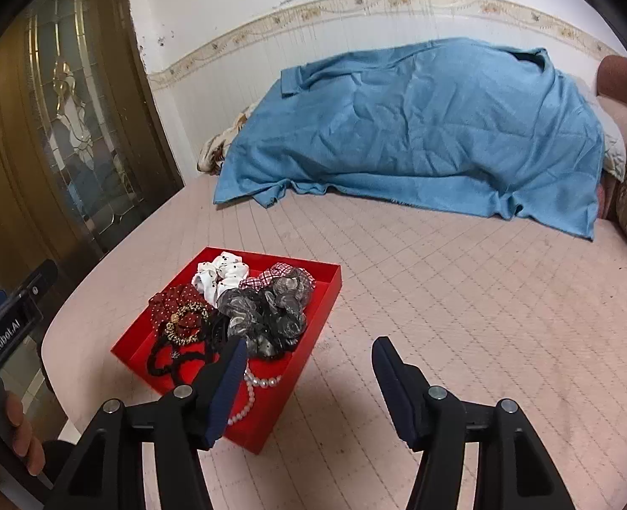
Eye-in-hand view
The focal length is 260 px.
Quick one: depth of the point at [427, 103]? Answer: About 42.0 cm.
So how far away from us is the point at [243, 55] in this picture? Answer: About 75.6 cm.
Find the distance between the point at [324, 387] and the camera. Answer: About 23.1 cm.
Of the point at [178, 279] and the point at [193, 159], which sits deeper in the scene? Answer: The point at [193, 159].
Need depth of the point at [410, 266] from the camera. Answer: About 34.8 cm.
